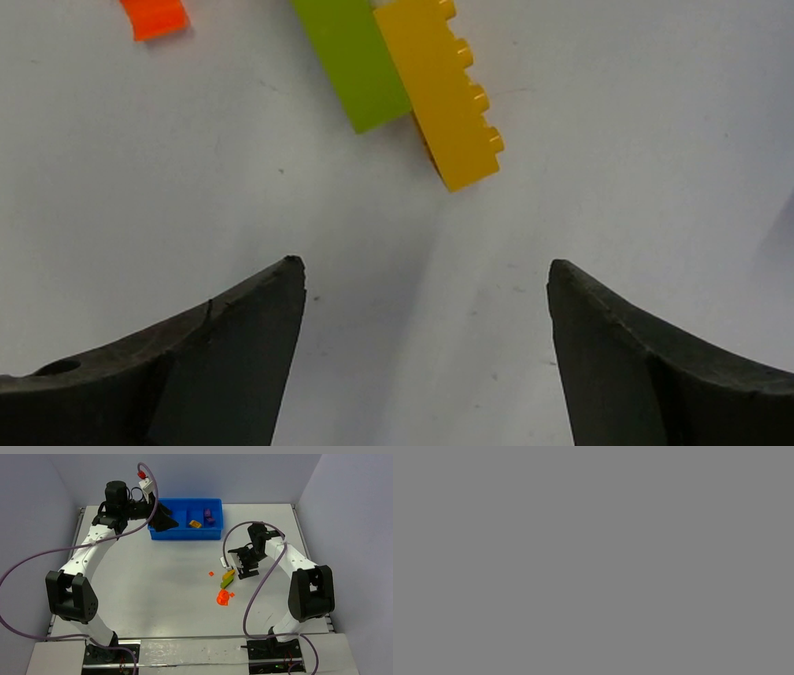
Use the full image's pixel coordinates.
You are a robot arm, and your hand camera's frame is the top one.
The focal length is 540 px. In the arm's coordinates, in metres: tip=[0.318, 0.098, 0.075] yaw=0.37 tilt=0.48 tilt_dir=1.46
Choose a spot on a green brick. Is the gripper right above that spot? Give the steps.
Green brick: pixel (337, 13)
Where the gripper would land: (390, 175)
Offset right in the image: about -0.016 m
Offset up in the image: about 0.063 m
Image right, in the arm's axes = (cos(yaw), sin(yaw)) = (cos(0.37), sin(0.37)) = (0.932, 0.362)
Image up, in the arm's axes = (-sin(yaw), cos(yaw)) = (-0.362, 0.932)
Move = offset right * image right + offset up * image up = -0.016 * (0.932, 0.362) + 0.063 * (-0.362, 0.932) = (-0.038, 0.053) m
New position = tip + move = (0.318, 0.098) + (-0.038, 0.053) = (0.280, 0.151) m
Length of the move = sqrt((-0.038)^2 + 0.053^2) = 0.065 m
Lined up (within 0.02 m)? 0.065 >= 0.02, so no
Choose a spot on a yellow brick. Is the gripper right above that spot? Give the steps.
Yellow brick: pixel (439, 83)
Where the gripper would land: (390, 175)
Offset right in the image: about 0.012 m
Offset up in the image: about 0.042 m
Image right, in the arm's axes = (cos(yaw), sin(yaw)) = (cos(0.37), sin(0.37)) = (0.932, 0.362)
Image up, in the arm's axes = (-sin(yaw), cos(yaw)) = (-0.362, 0.932)
Move = offset right * image right + offset up * image up = 0.012 * (0.932, 0.362) + 0.042 * (-0.362, 0.932) = (-0.004, 0.043) m
New position = tip + move = (0.318, 0.098) + (-0.004, 0.043) = (0.314, 0.141) m
Length of the move = sqrt((-0.004)^2 + 0.043^2) = 0.043 m
Lined up (within 0.02 m)? 0.043 >= 0.02, so no
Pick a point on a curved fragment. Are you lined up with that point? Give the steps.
Curved fragment: pixel (152, 4)
Where the gripper would land: (390, 175)
Offset right in the image: about -0.071 m
Offset up in the image: about 0.066 m
Image right, in the arm's axes = (cos(yaw), sin(yaw)) = (cos(0.37), sin(0.37)) = (0.932, 0.362)
Image up, in the arm's axes = (-sin(yaw), cos(yaw)) = (-0.362, 0.932)
Move = offset right * image right + offset up * image up = -0.071 * (0.932, 0.362) + 0.066 * (-0.362, 0.932) = (-0.090, 0.036) m
New position = tip + move = (0.318, 0.098) + (-0.090, 0.036) = (0.228, 0.134) m
Length of the move = sqrt((-0.090)^2 + 0.036^2) = 0.097 m
Lined up (within 0.02 m)? 0.097 >= 0.02, so no
